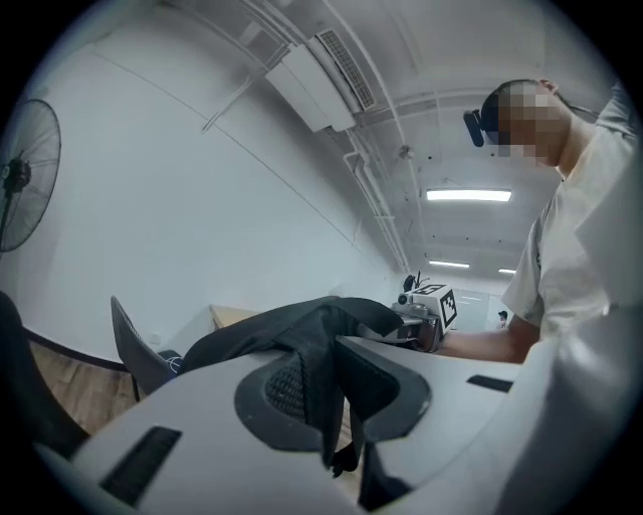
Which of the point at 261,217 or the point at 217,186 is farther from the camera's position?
the point at 261,217

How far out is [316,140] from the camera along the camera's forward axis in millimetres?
1787

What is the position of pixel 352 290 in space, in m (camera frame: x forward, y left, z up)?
(2.805, -0.534, -0.580)

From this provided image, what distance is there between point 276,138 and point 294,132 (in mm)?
317

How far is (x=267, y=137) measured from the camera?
1276 millimetres

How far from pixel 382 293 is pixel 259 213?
3.941 m

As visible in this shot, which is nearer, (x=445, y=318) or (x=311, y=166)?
(x=445, y=318)

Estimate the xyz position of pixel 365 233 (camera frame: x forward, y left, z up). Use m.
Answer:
(3.023, -0.847, 0.528)

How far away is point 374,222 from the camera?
10.996ft

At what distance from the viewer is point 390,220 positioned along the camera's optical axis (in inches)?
101.12

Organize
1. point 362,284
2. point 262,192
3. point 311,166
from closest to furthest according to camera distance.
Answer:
1. point 262,192
2. point 311,166
3. point 362,284

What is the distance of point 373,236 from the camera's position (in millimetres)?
3365

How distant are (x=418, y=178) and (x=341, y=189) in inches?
60.18

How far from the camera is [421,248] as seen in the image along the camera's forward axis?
180.33 inches

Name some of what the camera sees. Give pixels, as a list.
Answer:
- ceiling lights (466, 195)

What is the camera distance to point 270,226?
1463mm

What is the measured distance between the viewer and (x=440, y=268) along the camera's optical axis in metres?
4.428

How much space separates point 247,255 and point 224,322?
2.082 feet
